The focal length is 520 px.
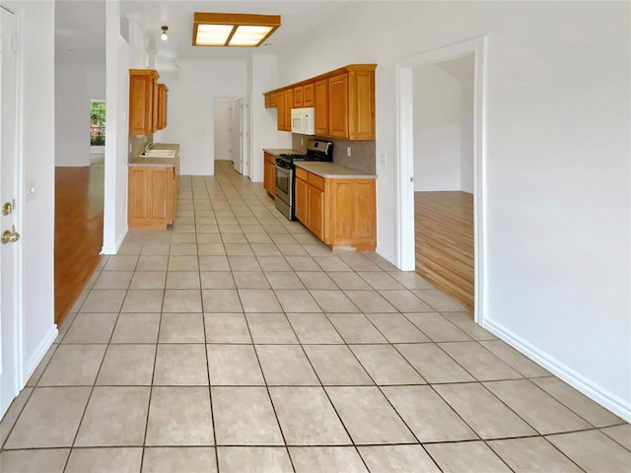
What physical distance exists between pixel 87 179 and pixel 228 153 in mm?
7767

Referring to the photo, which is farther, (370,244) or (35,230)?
(370,244)

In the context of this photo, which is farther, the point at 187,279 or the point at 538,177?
the point at 187,279

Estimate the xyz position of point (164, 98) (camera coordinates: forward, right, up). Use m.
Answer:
(10.23, -2.98, 2.73)

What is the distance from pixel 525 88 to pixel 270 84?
30.5ft

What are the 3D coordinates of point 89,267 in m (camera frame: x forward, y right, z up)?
(4.89, -2.13, -0.29)

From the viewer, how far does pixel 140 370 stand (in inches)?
112

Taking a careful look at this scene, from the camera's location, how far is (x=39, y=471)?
6.41 feet

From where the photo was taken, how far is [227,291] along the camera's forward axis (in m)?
4.33

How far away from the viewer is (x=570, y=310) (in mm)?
2777

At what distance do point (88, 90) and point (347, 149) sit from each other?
415 inches

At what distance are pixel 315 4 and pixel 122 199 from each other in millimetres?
3350

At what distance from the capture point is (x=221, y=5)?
6398 millimetres

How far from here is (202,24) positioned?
6.96 metres

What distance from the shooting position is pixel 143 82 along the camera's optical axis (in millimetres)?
6543

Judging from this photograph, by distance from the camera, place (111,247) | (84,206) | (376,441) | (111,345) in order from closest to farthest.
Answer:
(376,441) → (111,345) → (111,247) → (84,206)

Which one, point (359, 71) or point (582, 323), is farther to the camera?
point (359, 71)

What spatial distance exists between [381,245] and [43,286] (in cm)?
348

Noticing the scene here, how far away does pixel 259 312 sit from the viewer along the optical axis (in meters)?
3.82

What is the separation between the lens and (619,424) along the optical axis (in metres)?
2.42

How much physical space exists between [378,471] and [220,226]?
5.46 metres

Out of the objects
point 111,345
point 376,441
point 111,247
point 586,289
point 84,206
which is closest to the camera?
point 376,441

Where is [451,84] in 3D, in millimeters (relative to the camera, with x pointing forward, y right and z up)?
(10664, 2783, 3127)
